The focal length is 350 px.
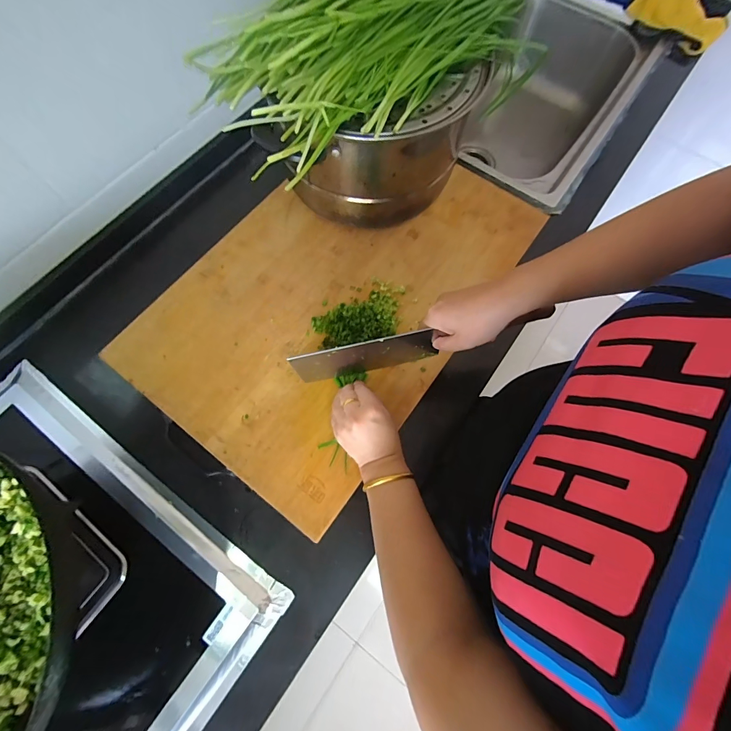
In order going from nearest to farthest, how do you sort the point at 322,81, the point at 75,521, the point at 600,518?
the point at 600,518 → the point at 322,81 → the point at 75,521

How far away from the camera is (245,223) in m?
0.546

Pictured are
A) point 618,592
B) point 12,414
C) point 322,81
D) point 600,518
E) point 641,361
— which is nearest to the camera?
point 618,592

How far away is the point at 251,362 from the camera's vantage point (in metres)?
0.476

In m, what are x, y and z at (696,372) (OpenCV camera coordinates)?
(0.150, 0.004, 0.162)

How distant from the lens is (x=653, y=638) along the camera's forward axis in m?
0.122

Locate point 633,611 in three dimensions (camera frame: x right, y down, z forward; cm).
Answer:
(9.8, 9.1, 12.9)

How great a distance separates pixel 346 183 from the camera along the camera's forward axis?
44.7 cm

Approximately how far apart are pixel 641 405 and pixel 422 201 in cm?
41.9

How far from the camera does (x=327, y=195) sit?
476 millimetres

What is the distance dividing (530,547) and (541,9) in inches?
44.68

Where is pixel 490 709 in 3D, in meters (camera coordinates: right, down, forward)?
(0.067, 0.185, 0.186)

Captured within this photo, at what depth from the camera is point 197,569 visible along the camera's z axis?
39.8 cm

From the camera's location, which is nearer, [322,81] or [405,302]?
[322,81]

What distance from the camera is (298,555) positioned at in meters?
0.412

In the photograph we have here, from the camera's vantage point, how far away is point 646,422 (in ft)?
0.543

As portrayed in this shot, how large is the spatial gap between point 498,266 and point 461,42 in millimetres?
268

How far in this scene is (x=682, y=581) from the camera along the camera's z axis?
0.415 ft

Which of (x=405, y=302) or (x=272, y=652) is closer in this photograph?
(x=272, y=652)

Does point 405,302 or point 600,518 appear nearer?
point 600,518

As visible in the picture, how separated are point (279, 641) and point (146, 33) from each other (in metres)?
0.772

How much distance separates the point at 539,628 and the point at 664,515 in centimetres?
7.2

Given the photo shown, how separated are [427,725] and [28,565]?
0.346 m
